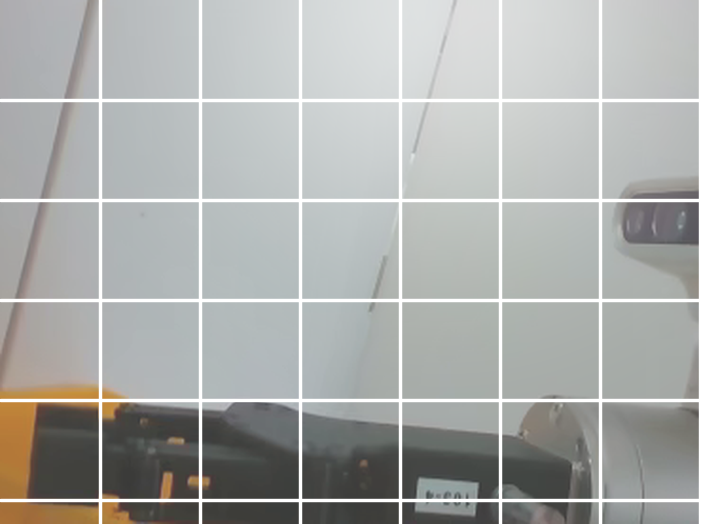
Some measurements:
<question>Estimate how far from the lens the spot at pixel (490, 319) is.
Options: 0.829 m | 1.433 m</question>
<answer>0.829 m</answer>
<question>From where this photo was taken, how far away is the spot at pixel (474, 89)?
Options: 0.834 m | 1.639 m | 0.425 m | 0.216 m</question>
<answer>0.834 m</answer>
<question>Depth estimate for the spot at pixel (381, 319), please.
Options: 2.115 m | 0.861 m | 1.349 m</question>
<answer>0.861 m</answer>
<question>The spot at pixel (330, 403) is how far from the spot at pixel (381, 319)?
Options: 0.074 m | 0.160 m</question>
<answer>0.074 m</answer>
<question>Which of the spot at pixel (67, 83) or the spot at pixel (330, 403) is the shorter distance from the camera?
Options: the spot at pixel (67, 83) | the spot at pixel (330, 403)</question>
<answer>the spot at pixel (67, 83)</answer>
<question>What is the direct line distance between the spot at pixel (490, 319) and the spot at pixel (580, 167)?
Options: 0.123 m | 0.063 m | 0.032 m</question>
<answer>0.123 m</answer>
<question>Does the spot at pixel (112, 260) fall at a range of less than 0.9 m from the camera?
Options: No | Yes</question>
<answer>Yes</answer>
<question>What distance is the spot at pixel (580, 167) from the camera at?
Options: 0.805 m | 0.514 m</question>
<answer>0.805 m</answer>
